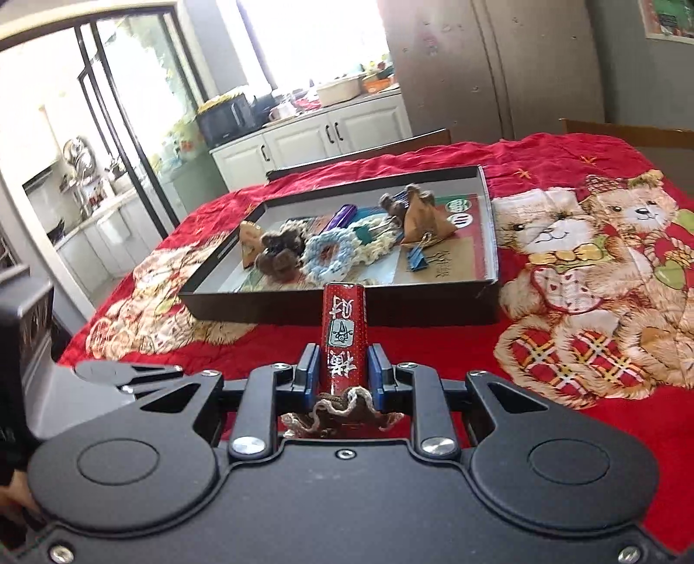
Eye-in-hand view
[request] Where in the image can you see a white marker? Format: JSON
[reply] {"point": null}
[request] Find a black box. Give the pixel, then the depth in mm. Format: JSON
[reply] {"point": [419, 305], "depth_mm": 223}
